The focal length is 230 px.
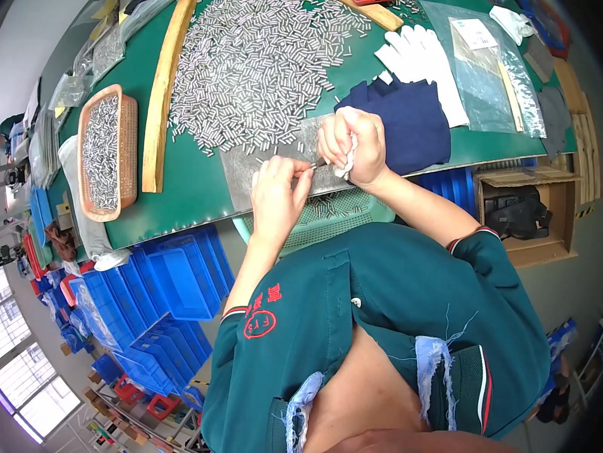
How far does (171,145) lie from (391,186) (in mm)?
378

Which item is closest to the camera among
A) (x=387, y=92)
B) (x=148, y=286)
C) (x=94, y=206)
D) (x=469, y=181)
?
(x=387, y=92)

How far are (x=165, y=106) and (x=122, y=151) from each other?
123 millimetres

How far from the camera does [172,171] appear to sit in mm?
379

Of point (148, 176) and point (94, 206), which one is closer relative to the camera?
point (148, 176)

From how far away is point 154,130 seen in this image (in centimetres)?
33.9

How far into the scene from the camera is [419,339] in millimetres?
132

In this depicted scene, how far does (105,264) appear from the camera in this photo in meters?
0.459

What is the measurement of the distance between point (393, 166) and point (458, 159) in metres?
0.120

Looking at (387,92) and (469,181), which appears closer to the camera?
(387,92)

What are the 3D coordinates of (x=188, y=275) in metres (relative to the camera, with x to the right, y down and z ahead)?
(-0.551, 0.238, 1.015)

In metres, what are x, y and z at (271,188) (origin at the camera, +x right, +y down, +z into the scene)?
(-0.038, -0.048, 0.289)

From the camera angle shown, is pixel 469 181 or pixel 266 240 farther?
pixel 469 181

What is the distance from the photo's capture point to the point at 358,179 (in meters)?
0.250

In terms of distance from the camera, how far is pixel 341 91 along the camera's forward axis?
29.3 cm

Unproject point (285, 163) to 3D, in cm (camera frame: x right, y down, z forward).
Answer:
(-2.0, -8.1, 29.2)

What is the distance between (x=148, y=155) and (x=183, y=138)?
0.268 ft

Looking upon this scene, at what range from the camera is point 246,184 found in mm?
356

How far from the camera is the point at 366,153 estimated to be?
209 millimetres

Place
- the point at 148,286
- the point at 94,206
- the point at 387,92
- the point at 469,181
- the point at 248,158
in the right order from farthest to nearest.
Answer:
the point at 148,286
the point at 469,181
the point at 94,206
the point at 248,158
the point at 387,92

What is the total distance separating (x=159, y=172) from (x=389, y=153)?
394 mm

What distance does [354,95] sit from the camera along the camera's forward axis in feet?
0.939

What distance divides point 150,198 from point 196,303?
0.870 meters
